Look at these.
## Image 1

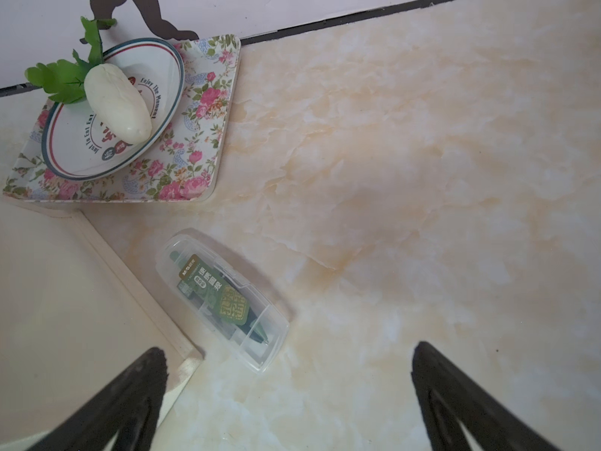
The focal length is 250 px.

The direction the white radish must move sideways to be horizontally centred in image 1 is right.
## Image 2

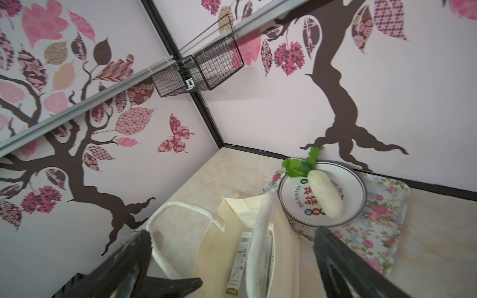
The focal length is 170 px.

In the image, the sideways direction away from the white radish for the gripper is left.
